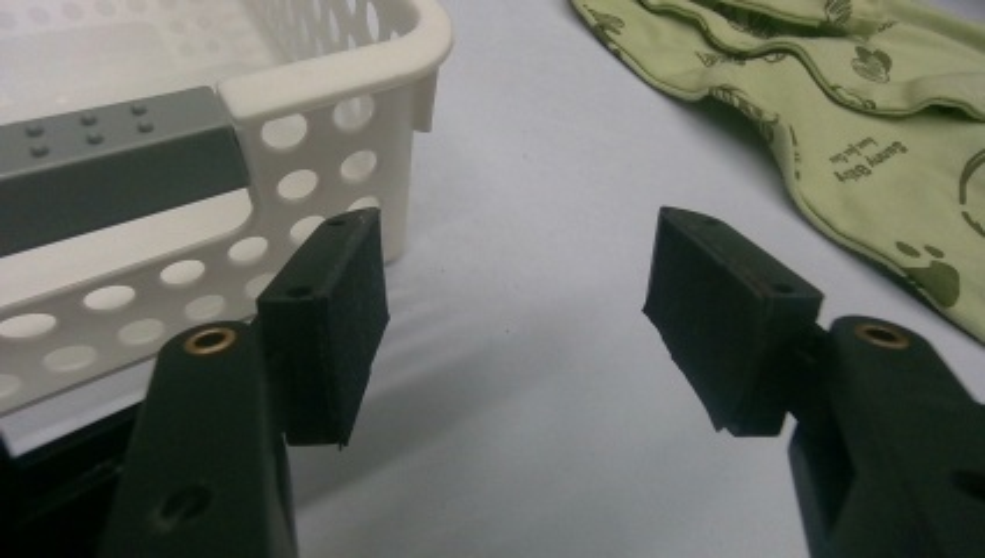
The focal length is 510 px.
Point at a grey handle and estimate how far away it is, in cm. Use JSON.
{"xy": [114, 163], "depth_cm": 7.0}
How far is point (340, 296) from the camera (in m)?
0.079
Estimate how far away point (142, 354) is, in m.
0.123
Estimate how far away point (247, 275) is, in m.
0.120
